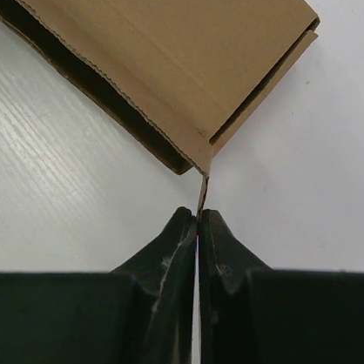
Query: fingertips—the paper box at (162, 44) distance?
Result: Something like 0.092 m.
